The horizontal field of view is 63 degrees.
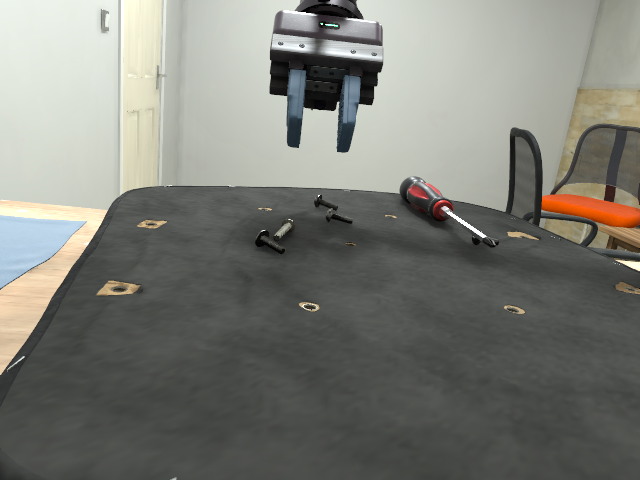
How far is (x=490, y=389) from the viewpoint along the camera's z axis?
239 mm

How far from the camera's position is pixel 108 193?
2.641 metres

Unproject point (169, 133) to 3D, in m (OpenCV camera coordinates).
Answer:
(-1.107, -0.783, 3.831)

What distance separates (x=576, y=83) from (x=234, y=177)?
2.832 meters

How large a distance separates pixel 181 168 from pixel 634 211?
126.03 inches

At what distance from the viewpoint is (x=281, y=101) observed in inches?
160.71

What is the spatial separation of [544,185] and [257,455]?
4631mm

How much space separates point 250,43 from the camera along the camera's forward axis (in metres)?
3.951

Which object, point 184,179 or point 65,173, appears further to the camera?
point 184,179

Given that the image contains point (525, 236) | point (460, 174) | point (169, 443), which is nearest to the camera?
point (169, 443)

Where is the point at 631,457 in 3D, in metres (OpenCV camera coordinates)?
(0.120, 0.084, 0.201)

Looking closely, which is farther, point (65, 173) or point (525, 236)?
point (65, 173)

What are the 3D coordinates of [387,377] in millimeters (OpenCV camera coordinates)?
(31, 63, 240)

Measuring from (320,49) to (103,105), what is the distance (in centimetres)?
231.3

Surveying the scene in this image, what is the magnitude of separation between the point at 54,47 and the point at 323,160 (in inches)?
99.49

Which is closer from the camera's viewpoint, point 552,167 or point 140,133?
point 140,133

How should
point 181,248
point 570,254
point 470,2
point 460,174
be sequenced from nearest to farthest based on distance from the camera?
point 181,248 → point 570,254 → point 470,2 → point 460,174

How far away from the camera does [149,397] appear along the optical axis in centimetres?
20.5

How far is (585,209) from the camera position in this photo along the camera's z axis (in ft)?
9.938

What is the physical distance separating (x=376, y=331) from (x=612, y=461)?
0.123 m

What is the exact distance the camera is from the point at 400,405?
21.9 cm

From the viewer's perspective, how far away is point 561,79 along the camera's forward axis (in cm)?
412.5

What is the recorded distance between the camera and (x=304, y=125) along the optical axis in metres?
4.142
